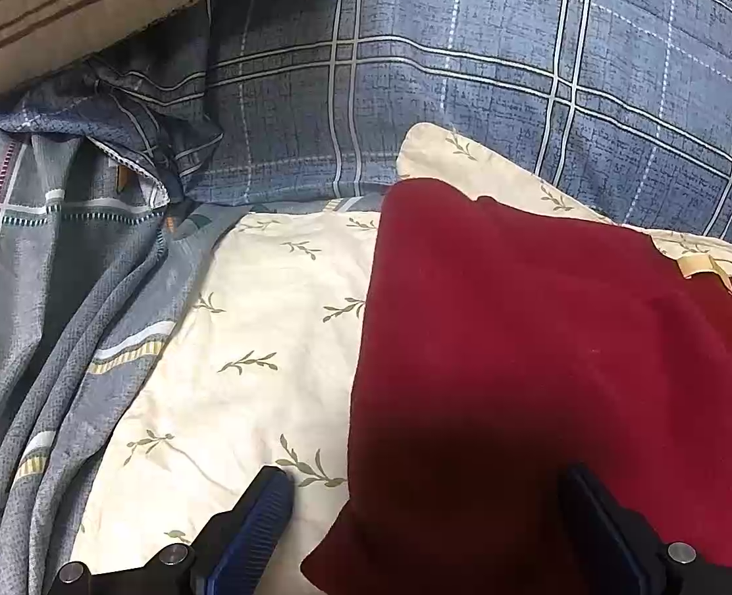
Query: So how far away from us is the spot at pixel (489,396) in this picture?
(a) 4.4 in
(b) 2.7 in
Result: a
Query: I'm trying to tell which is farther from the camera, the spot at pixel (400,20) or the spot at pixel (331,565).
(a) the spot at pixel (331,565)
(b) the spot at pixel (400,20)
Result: b
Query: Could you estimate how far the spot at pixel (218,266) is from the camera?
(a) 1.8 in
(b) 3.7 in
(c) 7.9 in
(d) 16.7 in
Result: c
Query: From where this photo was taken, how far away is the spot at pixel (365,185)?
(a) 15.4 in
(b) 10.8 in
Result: b
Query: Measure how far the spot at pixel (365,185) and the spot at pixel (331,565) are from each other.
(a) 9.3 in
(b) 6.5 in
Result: a
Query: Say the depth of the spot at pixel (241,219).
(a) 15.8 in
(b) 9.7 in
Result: b
